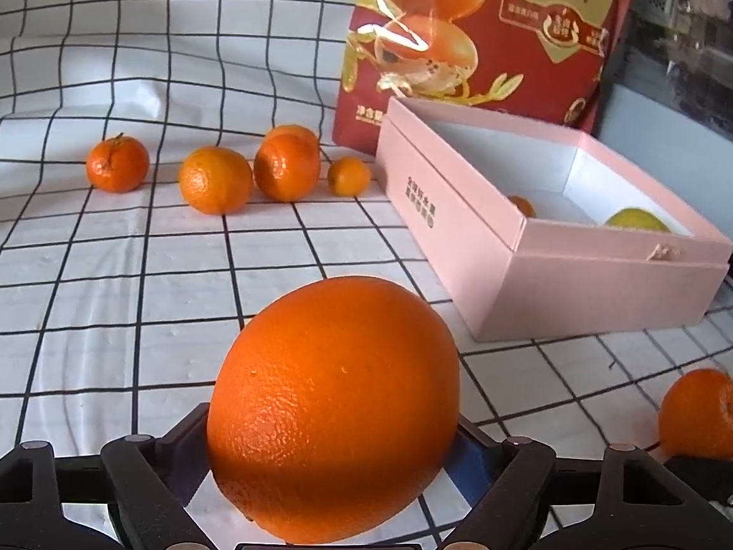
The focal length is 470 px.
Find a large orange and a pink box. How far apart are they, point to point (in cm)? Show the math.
Large orange: pixel (333, 411), depth ≈ 9.8 cm
Pink box: pixel (554, 275), depth ≈ 20.1 cm
Difference in the image plane ≈ 11.0 cm
Depth difference = 20.1 - 9.8 = 10.3 cm
Straight-line distance = √(difference in the image plane² + depth difference²) = √(11.0² + 10.3²) = 15.1 cm
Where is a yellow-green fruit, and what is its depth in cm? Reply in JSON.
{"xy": [632, 217], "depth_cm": 24.5}
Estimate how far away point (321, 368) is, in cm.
10.1
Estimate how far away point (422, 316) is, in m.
0.122
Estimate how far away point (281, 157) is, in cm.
28.9
